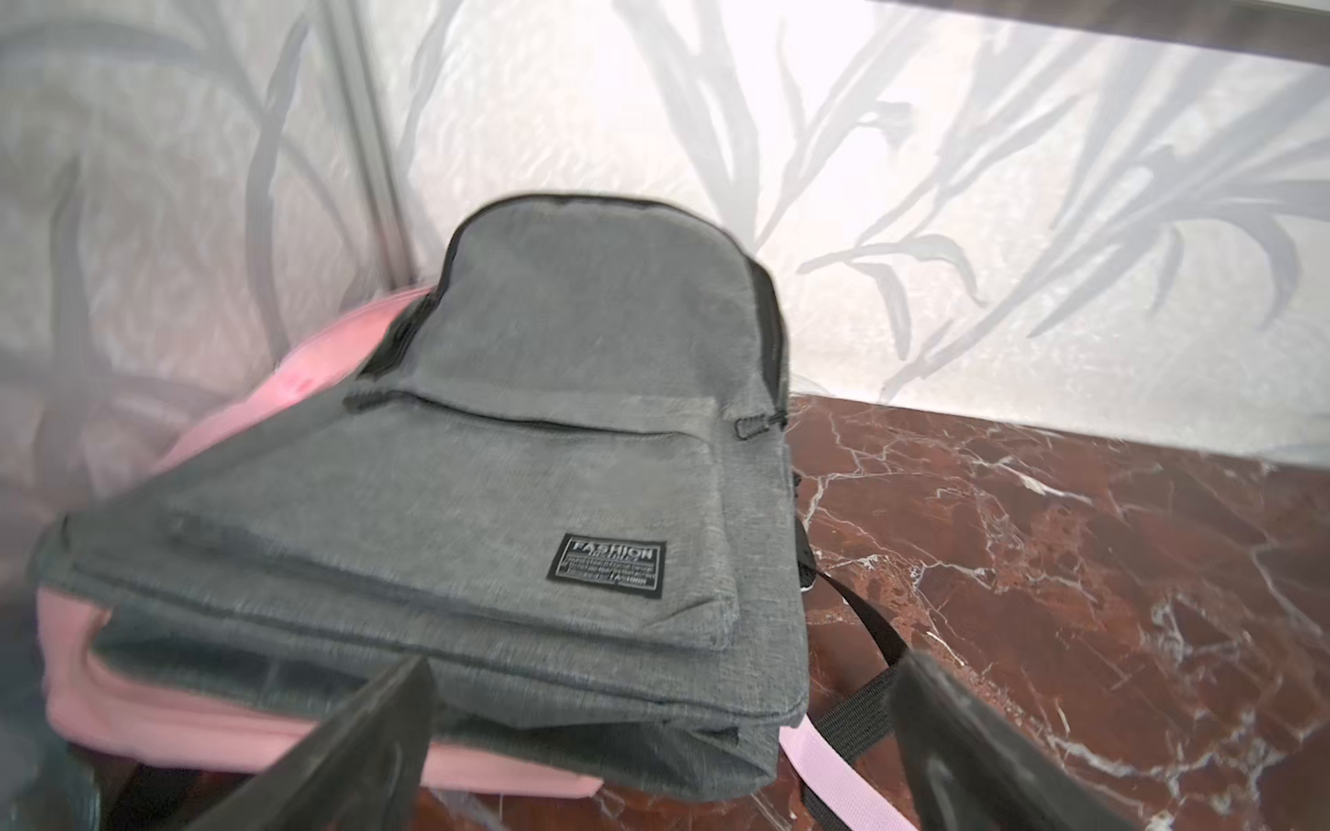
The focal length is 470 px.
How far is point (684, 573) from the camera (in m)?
0.201
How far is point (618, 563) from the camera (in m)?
0.205
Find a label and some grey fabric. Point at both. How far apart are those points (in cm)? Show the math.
Label: at (612, 564), depth ≈ 20.4 cm
Grey fabric: at (353, 538), depth ≈ 18.8 cm
Difference across the image ≈ 10.4 cm
Depth difference = 20.4 − 18.8 = 1.6 cm
Total distance = √(difference across the image² + depth difference²) = √(10.4² + 1.6²) = 10.5 cm
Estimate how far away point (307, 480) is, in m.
0.211
